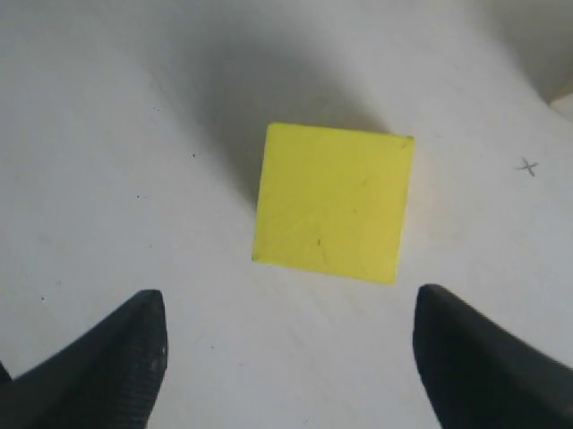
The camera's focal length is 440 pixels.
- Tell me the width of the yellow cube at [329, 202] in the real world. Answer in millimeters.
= 59
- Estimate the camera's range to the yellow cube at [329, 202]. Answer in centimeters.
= 17.6
